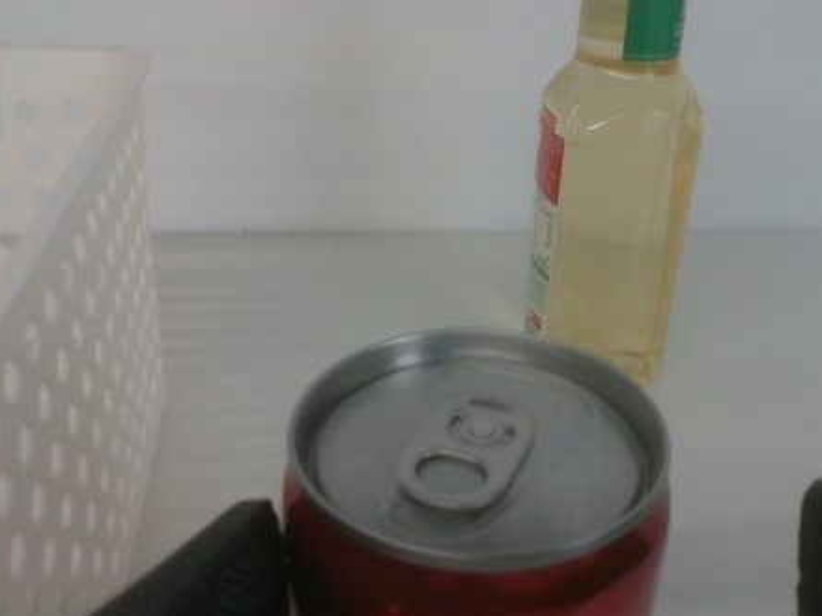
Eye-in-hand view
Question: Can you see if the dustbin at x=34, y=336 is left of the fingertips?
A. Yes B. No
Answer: A

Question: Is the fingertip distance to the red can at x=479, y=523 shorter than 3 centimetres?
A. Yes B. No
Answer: A

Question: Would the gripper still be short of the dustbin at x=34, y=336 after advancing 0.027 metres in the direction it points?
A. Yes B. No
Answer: A

